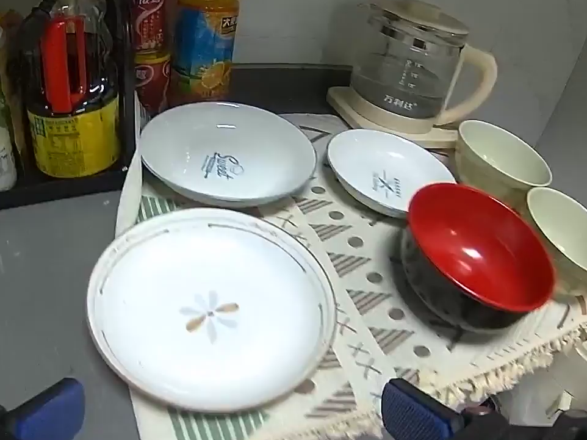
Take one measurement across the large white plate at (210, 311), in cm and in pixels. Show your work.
True size ≈ 19.5 cm
Edges: (87, 303), (335, 317)
Apparent size = √((335 - 87)² + (317 - 303)²) = 248 px
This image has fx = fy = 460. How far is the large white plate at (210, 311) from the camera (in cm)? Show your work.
Depth = focal length · true size / apparent size = 460 · 19.5 / 248 = 36.2 cm
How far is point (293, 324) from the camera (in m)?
0.370
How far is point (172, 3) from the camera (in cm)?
49.5
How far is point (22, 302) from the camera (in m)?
0.369
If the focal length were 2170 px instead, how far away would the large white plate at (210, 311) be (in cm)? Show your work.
Depth = focal length · true size / apparent size = 2170 · 19.5 / 248 = 170.6 cm
